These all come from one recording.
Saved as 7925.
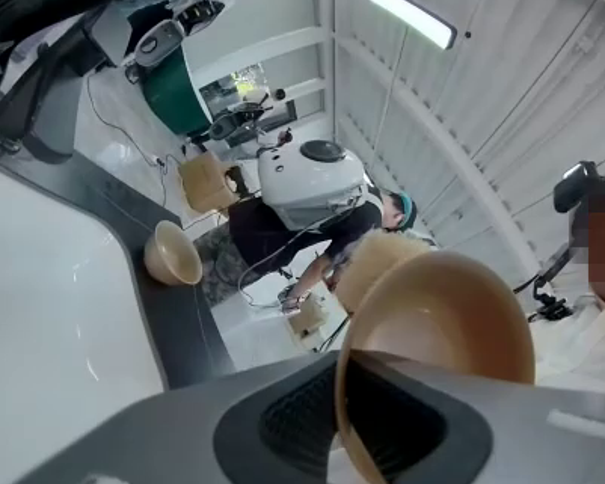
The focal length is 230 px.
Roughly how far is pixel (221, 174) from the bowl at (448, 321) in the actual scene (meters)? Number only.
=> 2.81
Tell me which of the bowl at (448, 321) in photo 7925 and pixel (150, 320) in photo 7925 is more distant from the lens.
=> pixel (150, 320) in photo 7925
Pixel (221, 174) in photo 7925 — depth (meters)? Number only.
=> 2.60
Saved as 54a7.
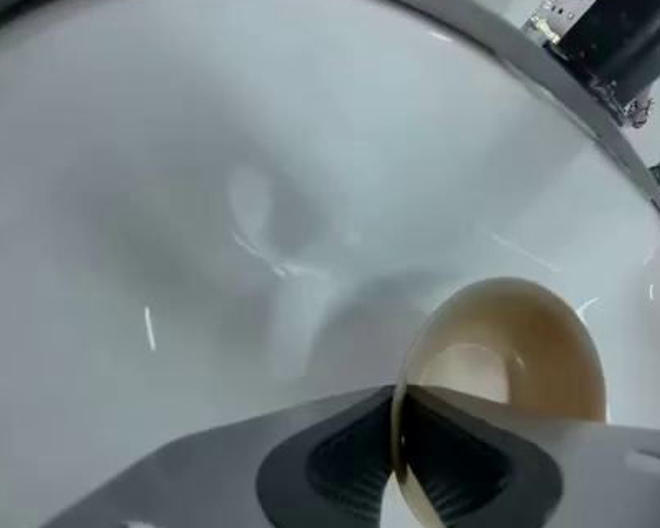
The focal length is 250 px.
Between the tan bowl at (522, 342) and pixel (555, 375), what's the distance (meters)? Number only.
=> 0.03
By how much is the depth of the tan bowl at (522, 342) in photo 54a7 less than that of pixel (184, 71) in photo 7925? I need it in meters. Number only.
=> 2.03
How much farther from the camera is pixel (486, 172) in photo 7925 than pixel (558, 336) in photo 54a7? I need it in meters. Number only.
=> 1.70
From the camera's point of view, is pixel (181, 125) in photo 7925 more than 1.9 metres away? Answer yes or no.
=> Yes.
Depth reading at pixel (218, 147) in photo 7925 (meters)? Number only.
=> 3.77
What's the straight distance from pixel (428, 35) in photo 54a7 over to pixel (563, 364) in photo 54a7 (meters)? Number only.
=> 0.19
